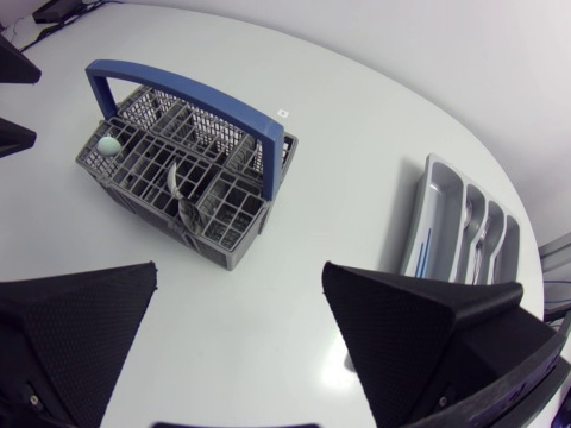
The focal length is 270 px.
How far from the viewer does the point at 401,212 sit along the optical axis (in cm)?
42.5

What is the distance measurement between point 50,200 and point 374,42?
733 millimetres

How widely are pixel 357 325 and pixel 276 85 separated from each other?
493mm

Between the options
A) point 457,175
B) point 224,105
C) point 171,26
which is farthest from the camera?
point 171,26

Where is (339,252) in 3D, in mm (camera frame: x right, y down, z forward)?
(78, 55, 380)

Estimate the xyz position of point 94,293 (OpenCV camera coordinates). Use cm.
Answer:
(-4.8, 2.1, 5.5)

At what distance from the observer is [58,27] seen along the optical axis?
1.595ft

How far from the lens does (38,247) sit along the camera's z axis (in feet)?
0.957

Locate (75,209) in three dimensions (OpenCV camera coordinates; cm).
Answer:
(-32.3, -0.3, 32.8)

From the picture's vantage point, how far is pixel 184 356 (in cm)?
29.3

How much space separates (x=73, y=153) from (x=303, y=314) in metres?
0.461

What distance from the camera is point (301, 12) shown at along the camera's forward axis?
19.92 inches

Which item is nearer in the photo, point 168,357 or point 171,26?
point 168,357

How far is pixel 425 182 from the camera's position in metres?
0.394

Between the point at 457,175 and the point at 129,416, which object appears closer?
the point at 129,416

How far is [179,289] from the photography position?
1.058 feet

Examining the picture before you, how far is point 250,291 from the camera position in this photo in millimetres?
340

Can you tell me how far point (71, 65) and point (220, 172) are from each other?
583mm

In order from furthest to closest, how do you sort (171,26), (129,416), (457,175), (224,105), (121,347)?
1. (171,26)
2. (457,175)
3. (129,416)
4. (224,105)
5. (121,347)

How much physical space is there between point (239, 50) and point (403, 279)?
0.592 metres

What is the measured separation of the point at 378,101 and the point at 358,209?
0.267m

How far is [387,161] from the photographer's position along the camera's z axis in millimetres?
459

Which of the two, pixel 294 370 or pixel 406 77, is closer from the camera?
pixel 294 370
